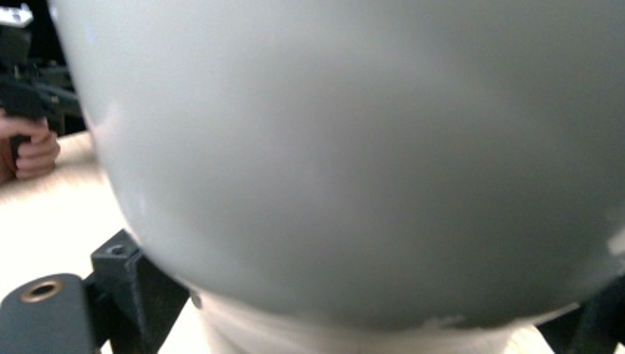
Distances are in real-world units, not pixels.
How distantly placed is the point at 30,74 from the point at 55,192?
12.8cm

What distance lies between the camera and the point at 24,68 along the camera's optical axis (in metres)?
0.336

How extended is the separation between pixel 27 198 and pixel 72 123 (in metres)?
0.207

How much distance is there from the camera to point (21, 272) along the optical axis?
25.1cm

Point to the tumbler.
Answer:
(354, 148)

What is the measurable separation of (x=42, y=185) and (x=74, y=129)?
17.6 centimetres

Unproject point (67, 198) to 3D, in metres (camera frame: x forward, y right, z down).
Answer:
(0.339, -0.261, 0.023)

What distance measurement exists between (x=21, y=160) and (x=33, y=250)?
0.147 meters

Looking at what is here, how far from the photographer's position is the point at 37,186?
36.1cm

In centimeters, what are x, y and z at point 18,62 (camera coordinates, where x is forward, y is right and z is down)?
(32.3, -29.8, -11.6)

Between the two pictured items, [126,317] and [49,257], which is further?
[49,257]

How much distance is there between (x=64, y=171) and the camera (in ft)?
1.278

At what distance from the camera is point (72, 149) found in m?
0.444

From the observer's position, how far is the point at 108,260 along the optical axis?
2.57 inches

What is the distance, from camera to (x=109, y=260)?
6.5cm

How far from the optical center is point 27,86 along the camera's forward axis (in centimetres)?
31.3
